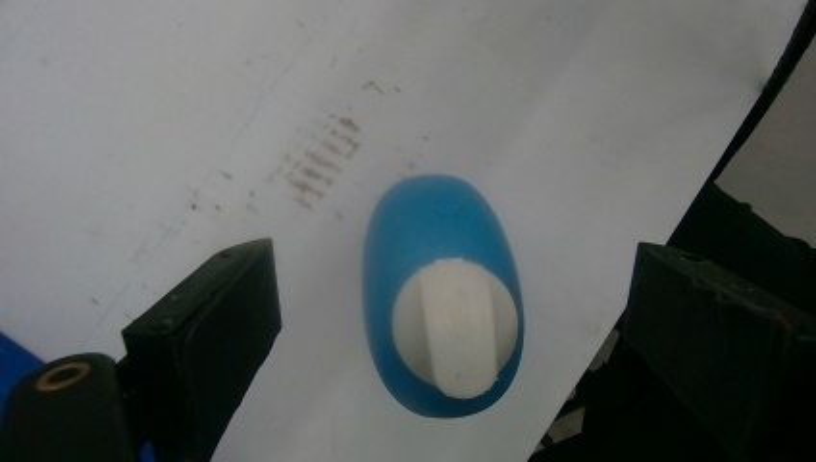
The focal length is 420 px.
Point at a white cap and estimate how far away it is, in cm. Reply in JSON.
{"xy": [455, 326], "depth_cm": 9.9}
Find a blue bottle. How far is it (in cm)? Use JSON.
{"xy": [439, 282], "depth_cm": 10.6}
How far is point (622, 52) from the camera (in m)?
0.314
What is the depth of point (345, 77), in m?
0.307
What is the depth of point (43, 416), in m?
0.053
